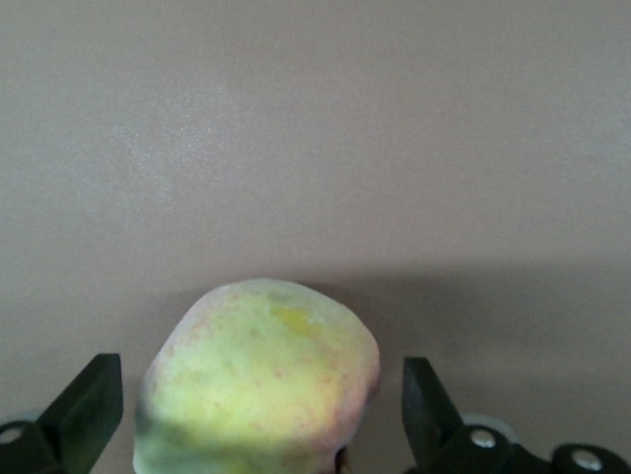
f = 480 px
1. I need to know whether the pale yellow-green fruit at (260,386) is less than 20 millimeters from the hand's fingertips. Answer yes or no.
no
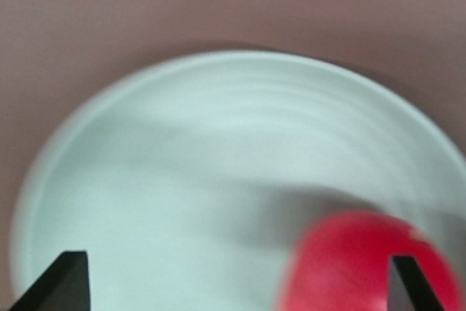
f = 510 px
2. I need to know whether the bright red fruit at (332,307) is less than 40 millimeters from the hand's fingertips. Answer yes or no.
no
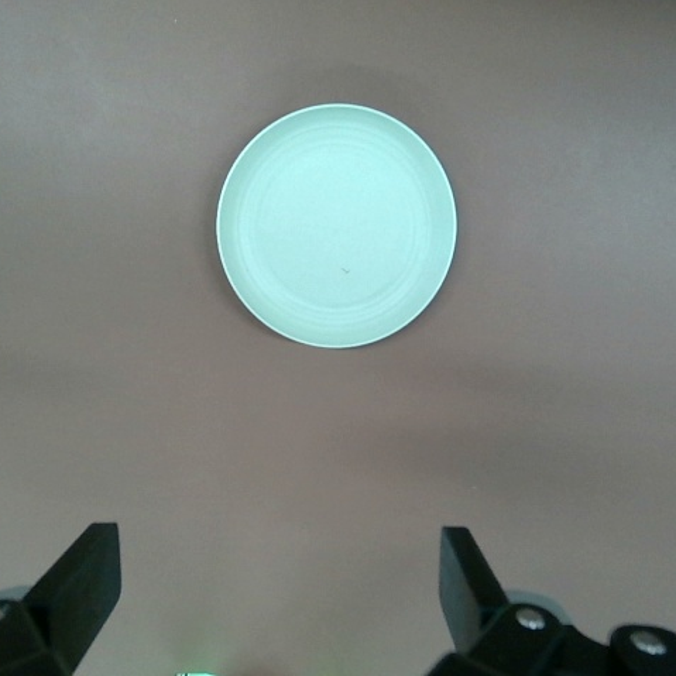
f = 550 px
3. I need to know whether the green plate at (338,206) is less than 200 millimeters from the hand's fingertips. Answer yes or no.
no
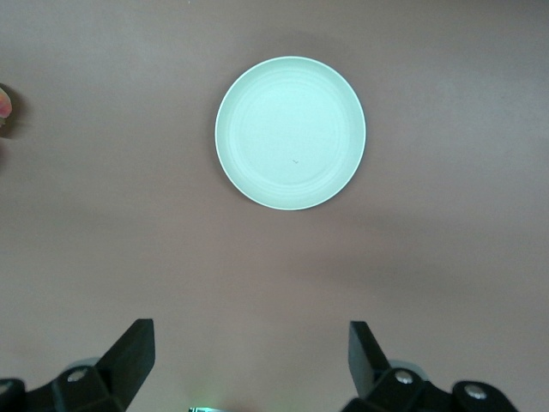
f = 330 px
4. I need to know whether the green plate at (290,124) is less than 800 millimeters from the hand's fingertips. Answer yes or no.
yes
